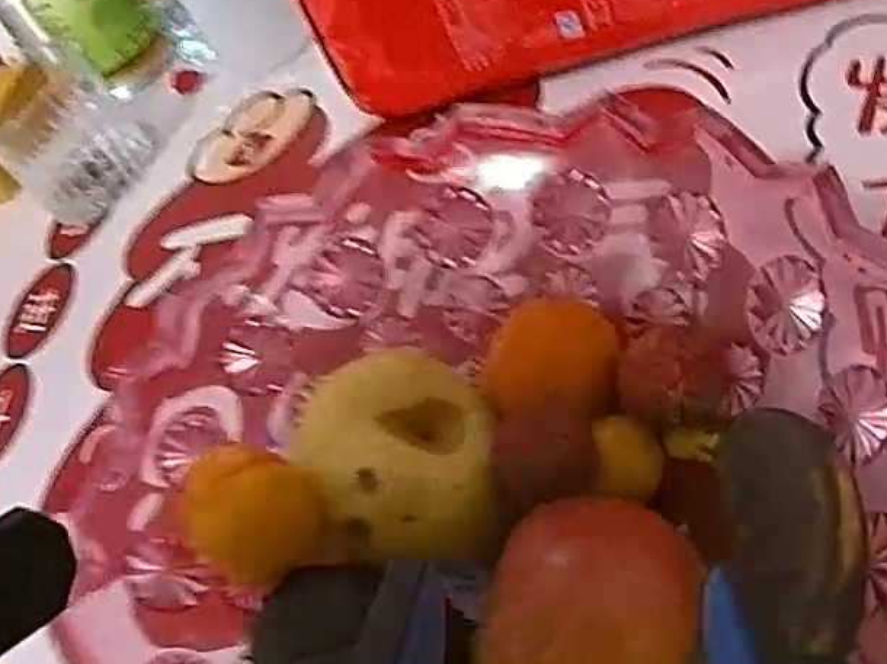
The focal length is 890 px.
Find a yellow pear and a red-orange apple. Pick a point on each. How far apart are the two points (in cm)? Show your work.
Yellow pear: at (403, 449), depth ≈ 24.8 cm
Red-orange apple: at (592, 616), depth ≈ 20.4 cm
Offset in the image plane ≈ 6.3 cm
Depth offset = 24.8 − 20.4 = 4.4 cm
Distance = √(offset in the image plane² + depth offset²) = √(6.3² + 4.4²) = 7.7 cm
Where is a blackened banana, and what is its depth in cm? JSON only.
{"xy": [796, 515], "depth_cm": 20.4}
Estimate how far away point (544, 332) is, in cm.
27.0
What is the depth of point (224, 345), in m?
0.299
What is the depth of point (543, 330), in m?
0.270
